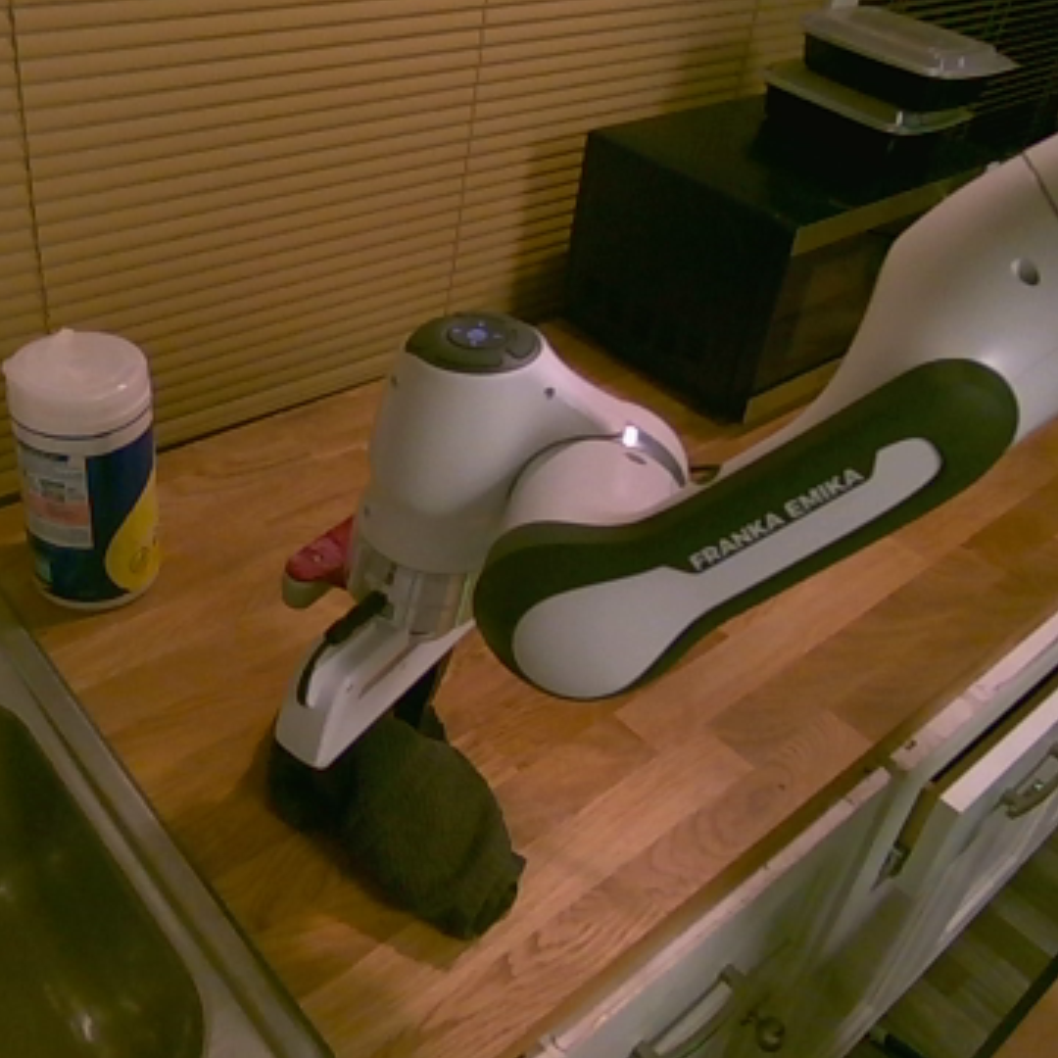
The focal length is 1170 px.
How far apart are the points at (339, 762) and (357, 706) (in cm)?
8.1
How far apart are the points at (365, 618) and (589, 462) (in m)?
0.160
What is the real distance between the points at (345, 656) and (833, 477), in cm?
28.8
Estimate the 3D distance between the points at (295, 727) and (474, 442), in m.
0.206
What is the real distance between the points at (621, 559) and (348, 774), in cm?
30.1
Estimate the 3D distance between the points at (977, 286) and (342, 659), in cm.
37.1
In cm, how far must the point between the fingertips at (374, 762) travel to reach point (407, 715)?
4.2
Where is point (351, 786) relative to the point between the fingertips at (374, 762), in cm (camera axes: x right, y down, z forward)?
-1.4, 0.1, -5.2
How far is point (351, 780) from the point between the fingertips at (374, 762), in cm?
6.0
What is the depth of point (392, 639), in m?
0.676
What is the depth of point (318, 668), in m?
0.642
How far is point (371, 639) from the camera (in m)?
0.670
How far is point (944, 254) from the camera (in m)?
0.506
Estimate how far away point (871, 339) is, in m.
0.510
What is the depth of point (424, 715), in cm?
82.5
